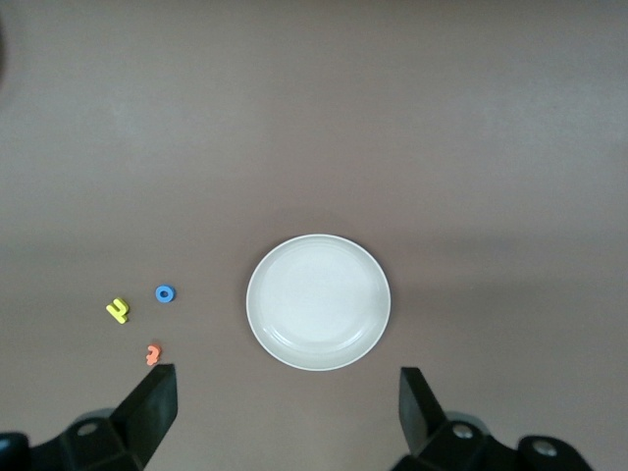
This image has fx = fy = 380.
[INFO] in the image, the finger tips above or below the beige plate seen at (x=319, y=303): Below
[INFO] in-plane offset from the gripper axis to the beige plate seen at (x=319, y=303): Right 0.7 inches, then down 3.1 inches
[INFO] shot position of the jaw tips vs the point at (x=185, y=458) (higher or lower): Higher
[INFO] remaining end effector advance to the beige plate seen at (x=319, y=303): 14.6 inches
